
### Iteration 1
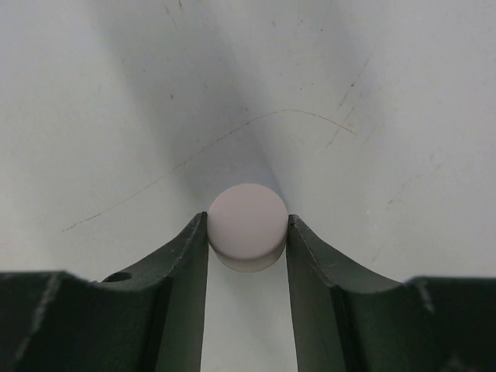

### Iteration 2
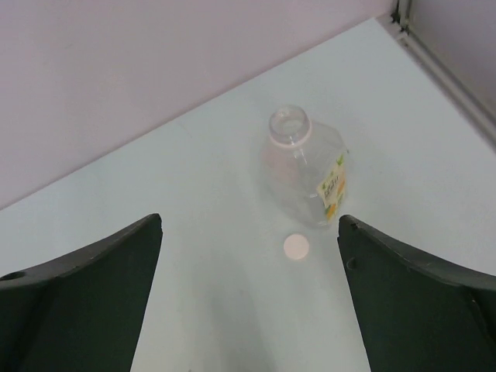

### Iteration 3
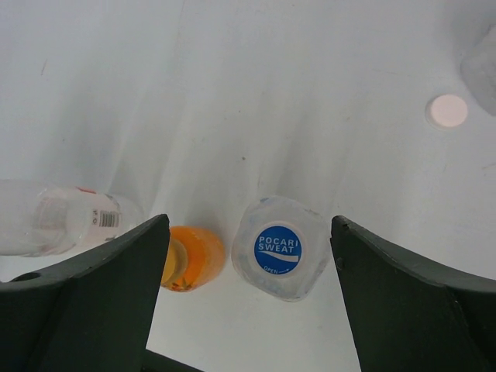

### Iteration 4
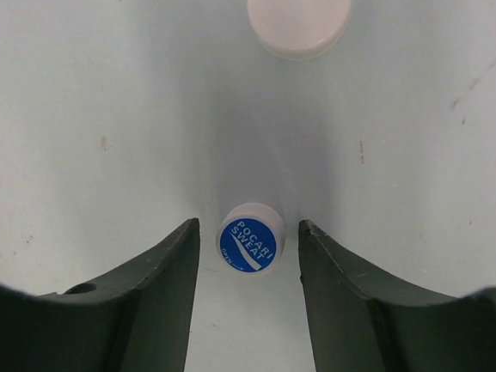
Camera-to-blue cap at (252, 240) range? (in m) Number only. 0.142
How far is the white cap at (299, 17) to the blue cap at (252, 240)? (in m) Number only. 0.091
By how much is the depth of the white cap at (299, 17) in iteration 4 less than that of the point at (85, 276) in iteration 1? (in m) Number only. 0.046
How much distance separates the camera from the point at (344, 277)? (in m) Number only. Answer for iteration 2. 0.419
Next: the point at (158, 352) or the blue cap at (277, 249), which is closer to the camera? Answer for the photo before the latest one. blue cap at (277, 249)
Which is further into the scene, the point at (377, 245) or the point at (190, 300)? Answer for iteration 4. point at (377, 245)
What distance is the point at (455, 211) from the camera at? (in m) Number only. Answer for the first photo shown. 0.147
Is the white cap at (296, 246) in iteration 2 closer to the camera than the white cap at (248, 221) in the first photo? No.
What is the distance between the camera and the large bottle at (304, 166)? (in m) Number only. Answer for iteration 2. 0.300
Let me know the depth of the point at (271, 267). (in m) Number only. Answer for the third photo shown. 0.153
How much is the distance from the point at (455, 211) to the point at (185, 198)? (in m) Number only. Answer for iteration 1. 0.137
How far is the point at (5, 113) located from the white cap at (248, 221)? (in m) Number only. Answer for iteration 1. 0.148
